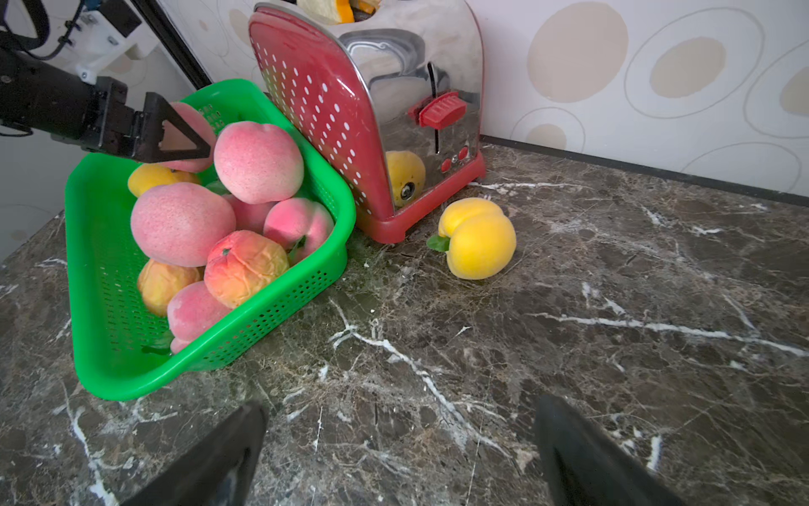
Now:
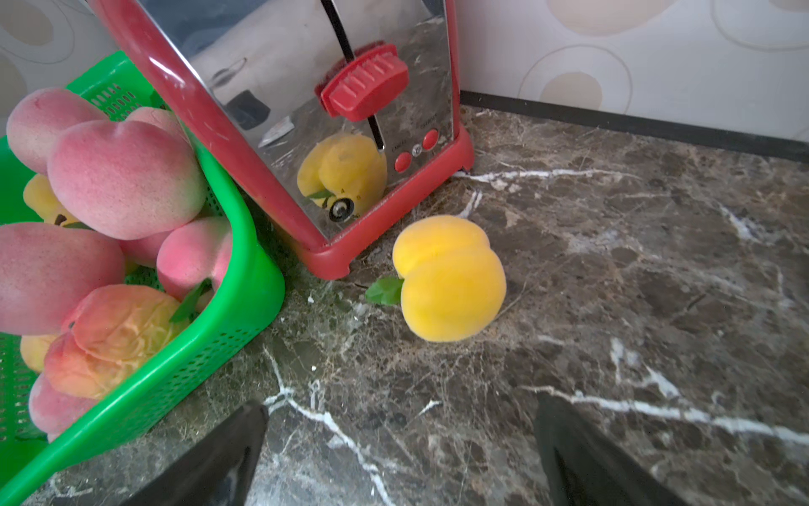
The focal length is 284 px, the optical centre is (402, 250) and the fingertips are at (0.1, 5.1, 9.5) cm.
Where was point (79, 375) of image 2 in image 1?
[237, 279]
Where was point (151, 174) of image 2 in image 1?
[284, 157]
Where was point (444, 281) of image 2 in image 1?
[481, 231]
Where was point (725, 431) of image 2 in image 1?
[652, 330]
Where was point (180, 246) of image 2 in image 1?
[290, 210]
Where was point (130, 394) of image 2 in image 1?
[267, 298]
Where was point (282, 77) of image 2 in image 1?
[399, 100]
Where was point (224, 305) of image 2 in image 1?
[335, 245]
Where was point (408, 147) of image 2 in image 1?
[450, 155]
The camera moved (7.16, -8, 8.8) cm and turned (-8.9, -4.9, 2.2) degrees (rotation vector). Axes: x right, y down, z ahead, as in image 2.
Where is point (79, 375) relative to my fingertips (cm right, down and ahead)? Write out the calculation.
Same point in image 1: (237, 279)
Lens distortion: small
Without the rotation = (237, 279) rotated by (8.9, 4.9, -2.2) degrees = (269, 240)
Parallax in x = 269 - 79 = 190 px
Pixels from centre = 269 - 402 = -133 px
Depth = (focal length × move right - pixels from centre × move ahead) / parallax = (284 × 7.16 - (-133) × 8.8) / 190 = (2033.44 - (-1170.4)) / 190 = 3203.84 / 190 = 16.9 cm
Right of the camera ≈ -19.3 cm
Down from the camera ≈ 6.9 cm
Offset = (right, down, depth) - fingertips = (-19.3, 6.9, 16.9) - (0.1, 5.1, 9.5) = (-19.4, 1.8, 7.4) cm
Between the fingers? no
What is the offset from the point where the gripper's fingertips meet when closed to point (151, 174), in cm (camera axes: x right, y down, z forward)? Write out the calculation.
Same point in image 1: (284, 157)
Lens distortion: small
Without the rotation = (284, 157) rotated by (8.9, 4.9, -2.2) degrees = (301, 114)
Parallax in x = 301 - 151 = 150 px
Pixels from centre = 301 - 402 = -101 px
Depth = (focal length × move right - pixels from centre × move ahead) / parallax = (284 × 7.16 - (-101) × 8.8) / 150 = (2033.44 - (-888.8)) / 150 = 2922.24 / 150 = 19.5 cm
Right of the camera ≈ -17.4 cm
Down from the camera ≈ -4.9 cm
Offset = (right, down, depth) - fingertips = (-17.4, -4.9, 19.5) - (0.1, 5.1, 9.5) = (-17.5, -10.0, 10.0) cm
Between the fingers? no
